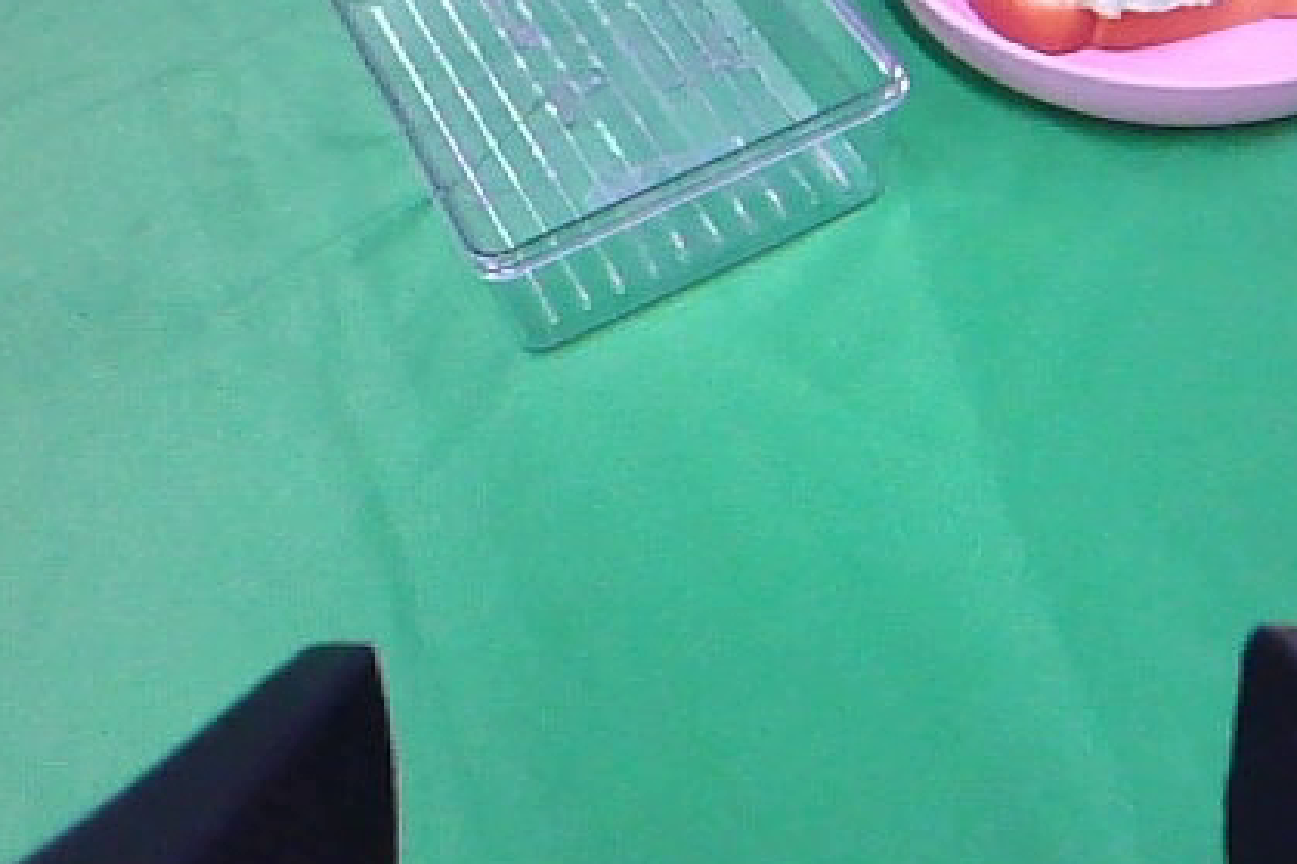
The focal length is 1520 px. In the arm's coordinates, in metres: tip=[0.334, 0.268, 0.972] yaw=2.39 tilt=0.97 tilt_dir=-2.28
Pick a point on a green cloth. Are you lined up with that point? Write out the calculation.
Green cloth: pixel (806, 608)
Going straight down, the gripper lands: below the image
Offset right in the image ≈ -0.009 m
Offset up in the image ≈ 0.121 m
Image right, in the arm's axes = (cos(yaw), sin(yaw)) = (cos(2.39), sin(2.39)) = (-0.731, 0.683)
Image up, in the arm's axes = (-sin(yaw), cos(yaw)) = (-0.683, -0.731)
Move = offset right × image right + offset up × image up = -0.009 × (-0.731, 0.683) + 0.121 × (-0.683, -0.731) = (-0.076, -0.095) m
New position = tip + move = (0.334, 0.268) + (-0.076, -0.095) = (0.258, 0.173) m
Distance to move = √((-0.076)² + (-0.095)²) = 0.122 m
Lined up (within 0.02 m)? 0.122 ≥ 0.02, so no
